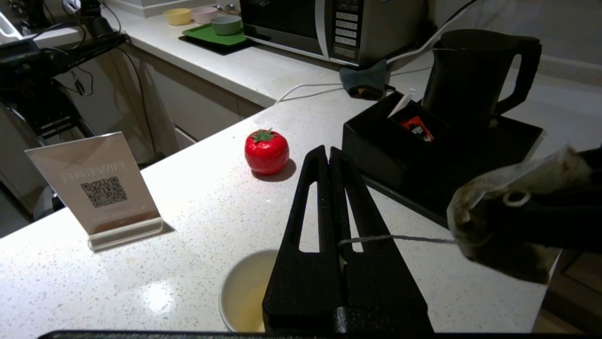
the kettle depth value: 46.6 cm
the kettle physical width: 17.7 cm
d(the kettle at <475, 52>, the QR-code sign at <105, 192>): 57.7 cm
